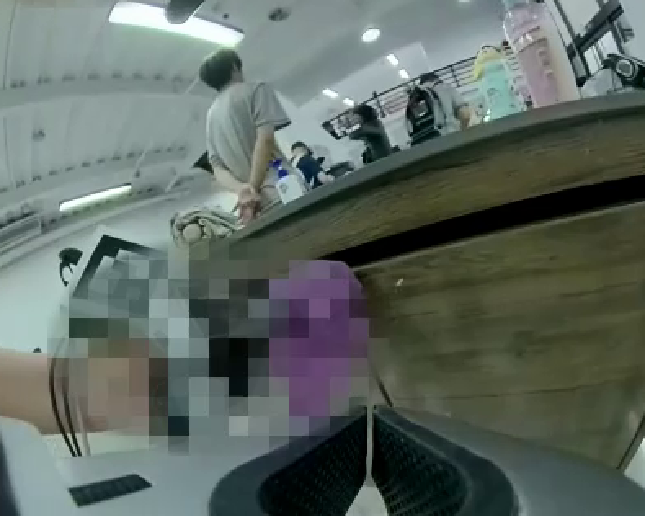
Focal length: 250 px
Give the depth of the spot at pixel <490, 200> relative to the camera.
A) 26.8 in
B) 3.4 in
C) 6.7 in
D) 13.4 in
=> C)
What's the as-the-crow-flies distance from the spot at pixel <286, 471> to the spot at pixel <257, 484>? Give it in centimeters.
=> 1.0 cm
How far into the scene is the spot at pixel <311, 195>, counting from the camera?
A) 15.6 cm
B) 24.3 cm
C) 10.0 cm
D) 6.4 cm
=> B)
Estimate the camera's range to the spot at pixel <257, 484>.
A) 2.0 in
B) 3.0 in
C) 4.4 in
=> A)
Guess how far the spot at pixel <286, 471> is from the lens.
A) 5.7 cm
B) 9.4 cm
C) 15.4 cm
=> A)
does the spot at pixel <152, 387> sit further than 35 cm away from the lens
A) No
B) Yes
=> A)
